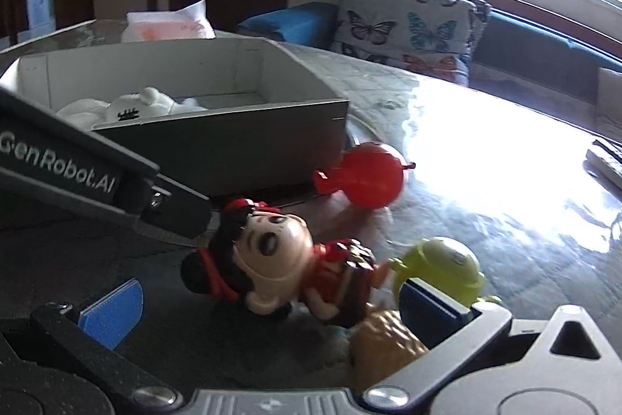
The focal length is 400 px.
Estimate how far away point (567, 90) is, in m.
1.413
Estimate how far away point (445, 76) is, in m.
1.409
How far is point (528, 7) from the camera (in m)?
1.676
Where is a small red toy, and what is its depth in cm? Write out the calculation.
Location: (370, 173)
Opposite edges: (353, 203), (373, 142)
Span in the image = √((373 − 353)² + (203 − 142)²) = 64 px
Physical span ≈ 4.4 cm
Depth = focal length × physical span / span in the image = 400 × 4.4 / 64 = 27.5 cm
